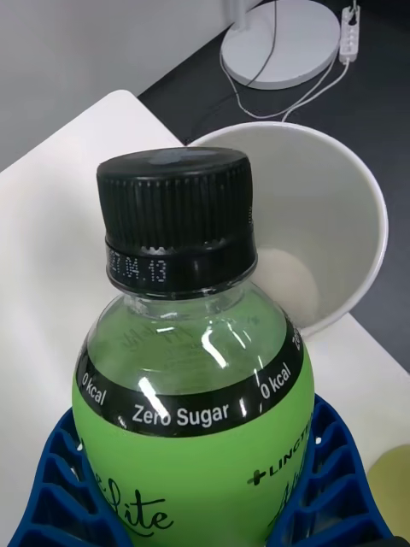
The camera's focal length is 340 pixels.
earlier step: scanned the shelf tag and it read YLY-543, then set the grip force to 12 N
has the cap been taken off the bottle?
no, it's still on
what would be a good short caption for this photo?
green drink bottle in a blue gripper
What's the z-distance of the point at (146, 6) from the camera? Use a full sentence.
Relative to the camera, the point at (146, 6) sits at a depth of 1.459 m.
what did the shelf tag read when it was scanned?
the shelf tag read YLY-543.
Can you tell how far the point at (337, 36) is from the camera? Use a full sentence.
The camera sees the point at (337, 36) at a depth of 1.562 m.
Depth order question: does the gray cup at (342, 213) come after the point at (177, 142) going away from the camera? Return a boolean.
False
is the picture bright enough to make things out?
yes, it's evenly lit and the bottle shows up clearly, with some shiny highlights on the plastic.
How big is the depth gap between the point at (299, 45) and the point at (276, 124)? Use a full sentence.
The additional distance from the camera to the point at (299, 45), beyond the point at (276, 124), is 1.285 m.
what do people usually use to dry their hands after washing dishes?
a kitchen towel
